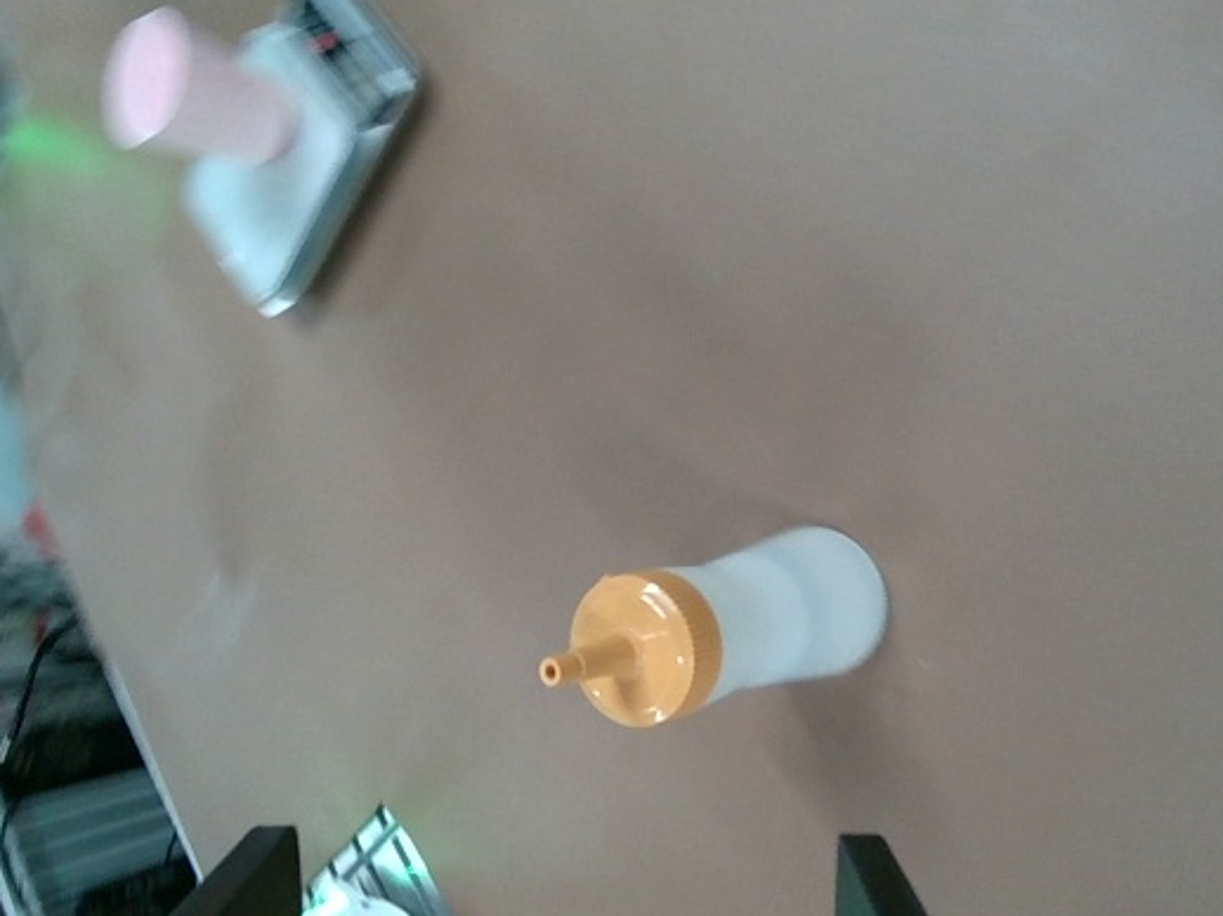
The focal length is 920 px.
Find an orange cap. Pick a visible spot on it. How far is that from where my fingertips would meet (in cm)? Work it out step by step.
Where the fingertips would meet: pixel (576, 851), depth ≈ 16.4 cm
Orange cap: pixel (643, 657), depth ≈ 30.7 cm
Forward = object depth - fingertip depth = 30.7 - 16.4 = 14.3 cm
Right of the fingertips ≈ 1.3 cm
Down from the fingertips ≈ -1.3 cm
Total distance = √(forward² + right² + down²) = √(14.3² + 1.3² + (-1.3)²) = 14.4 cm
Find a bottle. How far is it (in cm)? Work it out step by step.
Pixel: (785, 610)
Edge pixels: (696, 566), (728, 692)
Size in the image = √((728 - 696)² + (692 - 566)²) = 130 px
True size ≈ 4.7 cm
Distance = focal length · true size / size in the image = 920 · 4.7 / 130 = 33.3 cm
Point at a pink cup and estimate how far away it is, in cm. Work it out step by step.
Pixel: (182, 95)
Edge pixels: (194, 155), (208, 36)
Size in the image = √((208 - 194)² + (155 - 36)²) = 120 px
True size ≈ 7.1 cm
Distance = focal length · true size / size in the image = 920 · 7.1 / 120 = 54.4 cm
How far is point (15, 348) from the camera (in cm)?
96.0
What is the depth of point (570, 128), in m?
0.52
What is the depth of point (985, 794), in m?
0.40
